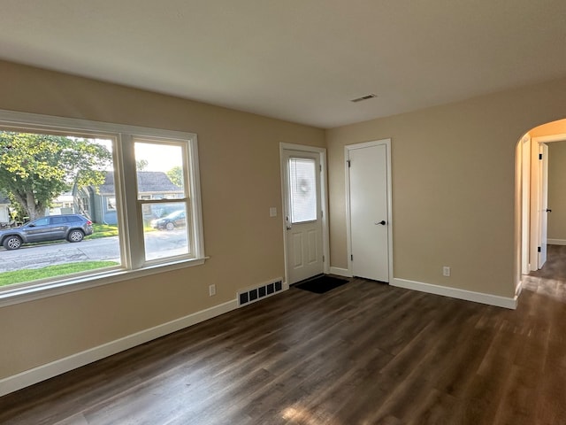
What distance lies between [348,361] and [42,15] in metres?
3.16

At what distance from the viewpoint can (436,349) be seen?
2.61 metres

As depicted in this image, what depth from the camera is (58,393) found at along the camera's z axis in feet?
7.27

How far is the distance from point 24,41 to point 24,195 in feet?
3.75

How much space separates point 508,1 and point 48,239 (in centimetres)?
369

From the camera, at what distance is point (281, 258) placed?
4.32 m

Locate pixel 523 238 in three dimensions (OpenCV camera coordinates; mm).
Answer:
(3449, 375, 4234)

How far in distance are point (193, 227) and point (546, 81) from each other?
4.03 meters

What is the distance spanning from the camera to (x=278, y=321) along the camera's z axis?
10.9 feet

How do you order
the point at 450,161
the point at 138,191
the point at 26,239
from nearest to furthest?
the point at 26,239
the point at 138,191
the point at 450,161

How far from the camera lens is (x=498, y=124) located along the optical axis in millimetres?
3334

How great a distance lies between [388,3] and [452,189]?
2.69 metres

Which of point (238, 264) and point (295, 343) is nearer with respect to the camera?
point (295, 343)

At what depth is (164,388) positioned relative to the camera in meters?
2.22

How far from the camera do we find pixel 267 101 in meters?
3.40

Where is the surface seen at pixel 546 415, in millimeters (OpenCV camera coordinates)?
(1609, 1241, 1803)

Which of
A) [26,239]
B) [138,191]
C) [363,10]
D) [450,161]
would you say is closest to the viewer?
[363,10]

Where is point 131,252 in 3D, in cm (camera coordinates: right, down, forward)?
(-148, 39, 287)

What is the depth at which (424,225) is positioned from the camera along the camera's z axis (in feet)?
13.1

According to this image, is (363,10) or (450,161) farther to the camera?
(450,161)

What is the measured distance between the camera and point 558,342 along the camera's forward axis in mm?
2611

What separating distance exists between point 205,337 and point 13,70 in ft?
9.12

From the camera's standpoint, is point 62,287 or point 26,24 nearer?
point 26,24
